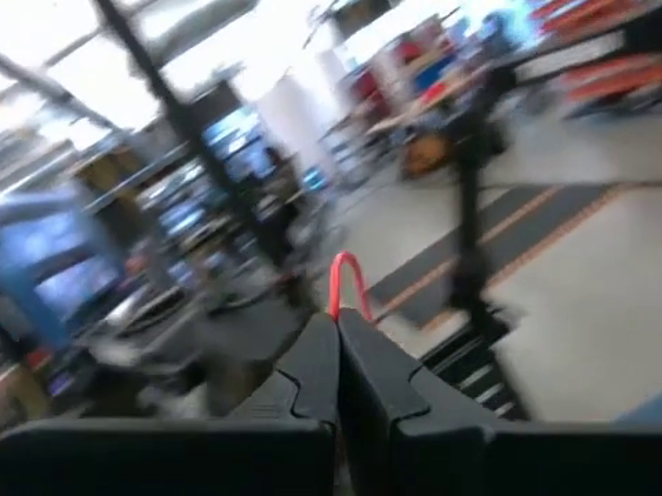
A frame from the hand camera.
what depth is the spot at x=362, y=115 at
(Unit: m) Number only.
5.21
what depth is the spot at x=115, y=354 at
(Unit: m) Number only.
0.43
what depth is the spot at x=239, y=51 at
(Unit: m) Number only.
4.49
